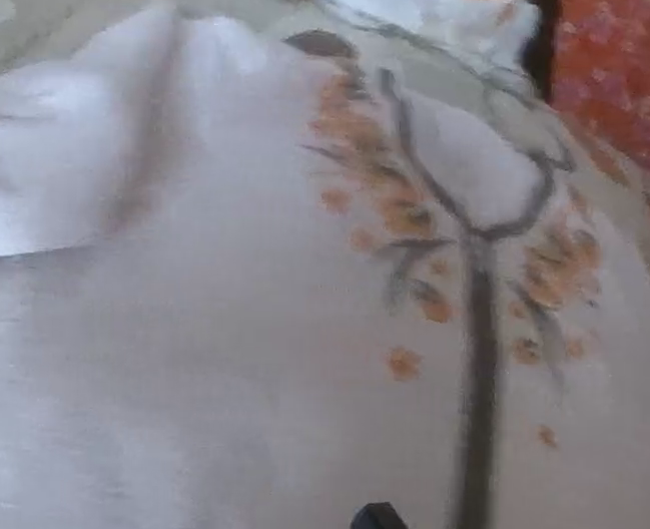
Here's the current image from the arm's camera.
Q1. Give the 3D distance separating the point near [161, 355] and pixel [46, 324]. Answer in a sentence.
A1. They're about 0.042 meters apart.

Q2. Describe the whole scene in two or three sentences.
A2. A pale, whitish fabric with soft folds fills most of the view. On its right side are a dark, forked line like a stem or cord and clusters of orange floral shapes with grey leaves. A red-orange patterned area shows in the upper right corner, and a small dark tip pokes in at the bottom edge.

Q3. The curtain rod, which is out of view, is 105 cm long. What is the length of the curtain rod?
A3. The curtain rod is 105 cm long.

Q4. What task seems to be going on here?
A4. Possibly handling or arranging fabric

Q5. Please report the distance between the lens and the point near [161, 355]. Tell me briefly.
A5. Roughly 0.210 meters from the viewpoint.

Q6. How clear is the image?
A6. The image is soft and blurry, with little fine detail.

